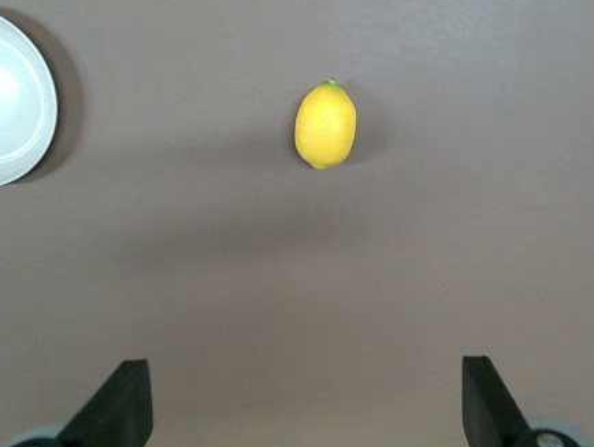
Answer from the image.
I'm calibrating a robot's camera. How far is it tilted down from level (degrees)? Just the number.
71
